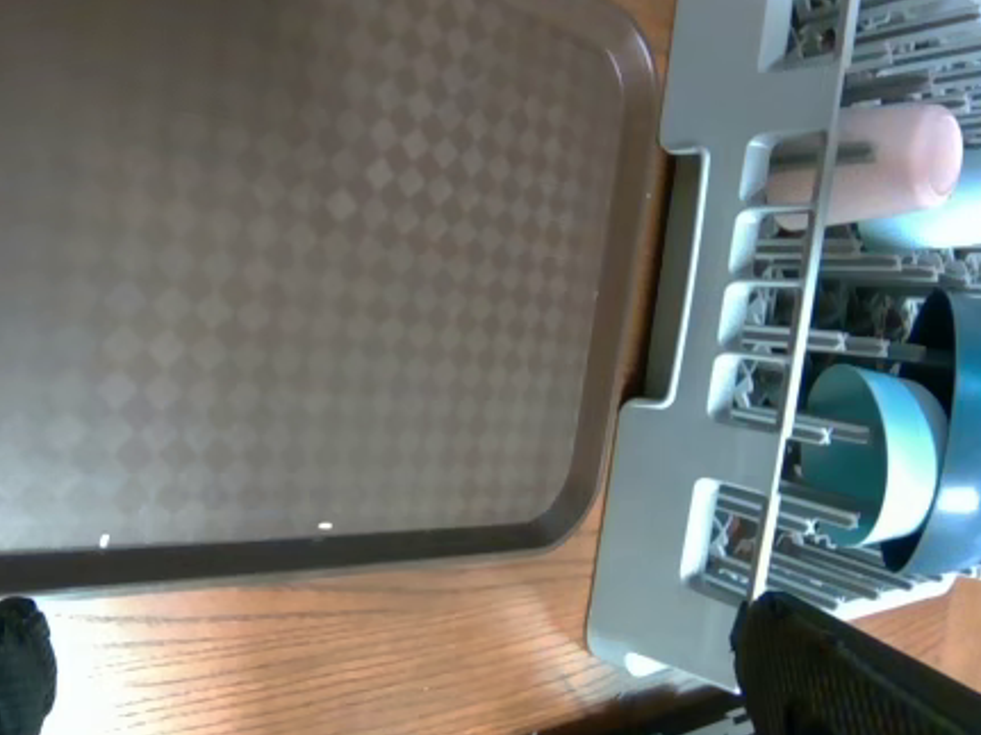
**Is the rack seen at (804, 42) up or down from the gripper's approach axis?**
up

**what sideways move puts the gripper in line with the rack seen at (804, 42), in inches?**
right by 8.6

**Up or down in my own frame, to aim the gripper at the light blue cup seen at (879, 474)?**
down

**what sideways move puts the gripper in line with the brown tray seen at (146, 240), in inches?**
left by 3.7

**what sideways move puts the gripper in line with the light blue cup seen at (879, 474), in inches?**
right by 11.4

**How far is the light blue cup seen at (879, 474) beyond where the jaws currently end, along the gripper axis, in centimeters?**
29.1

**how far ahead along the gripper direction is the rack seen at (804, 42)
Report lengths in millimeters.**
351

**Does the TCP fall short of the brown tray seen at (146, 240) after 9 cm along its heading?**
yes

